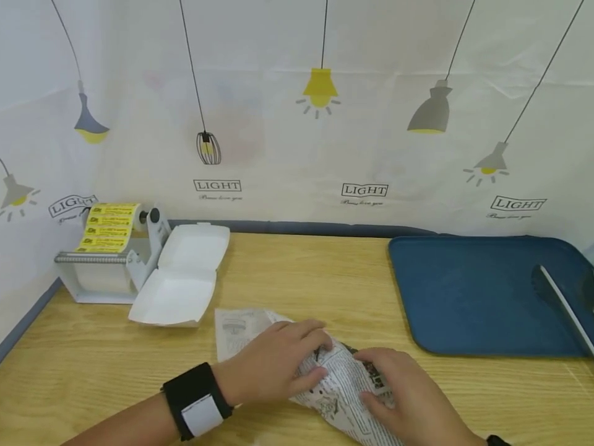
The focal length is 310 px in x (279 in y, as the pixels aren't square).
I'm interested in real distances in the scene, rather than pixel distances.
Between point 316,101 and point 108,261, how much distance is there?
1.446ft

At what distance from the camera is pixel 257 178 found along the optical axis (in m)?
0.611

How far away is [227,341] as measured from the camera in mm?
467

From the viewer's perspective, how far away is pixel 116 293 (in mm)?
546

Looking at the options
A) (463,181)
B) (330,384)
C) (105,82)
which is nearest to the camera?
(330,384)

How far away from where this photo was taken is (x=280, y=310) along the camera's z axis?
53.0 centimetres

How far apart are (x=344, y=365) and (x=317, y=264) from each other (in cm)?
23.6

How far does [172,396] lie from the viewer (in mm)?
319

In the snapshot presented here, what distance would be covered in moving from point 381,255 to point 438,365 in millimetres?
237

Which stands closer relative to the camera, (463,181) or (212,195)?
(463,181)

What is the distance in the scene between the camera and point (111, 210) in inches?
22.14

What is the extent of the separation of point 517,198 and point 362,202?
11.10 inches

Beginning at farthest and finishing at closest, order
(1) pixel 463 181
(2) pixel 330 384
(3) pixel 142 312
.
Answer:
(1) pixel 463 181 > (3) pixel 142 312 > (2) pixel 330 384

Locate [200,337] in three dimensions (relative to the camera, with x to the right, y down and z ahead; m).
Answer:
(-0.159, 0.209, 0.509)

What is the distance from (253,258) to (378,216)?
279 millimetres

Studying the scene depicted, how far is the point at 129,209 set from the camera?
562mm

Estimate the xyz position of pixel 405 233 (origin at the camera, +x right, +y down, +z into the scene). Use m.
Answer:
(0.236, 0.026, 0.674)

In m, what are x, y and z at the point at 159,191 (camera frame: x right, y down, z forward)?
(-0.277, -0.070, 0.625)

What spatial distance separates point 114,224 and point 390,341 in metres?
0.517

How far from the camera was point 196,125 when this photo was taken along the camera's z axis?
52.3 centimetres

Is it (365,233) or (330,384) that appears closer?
(330,384)

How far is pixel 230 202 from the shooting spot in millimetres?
654

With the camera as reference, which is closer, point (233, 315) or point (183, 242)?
point (233, 315)
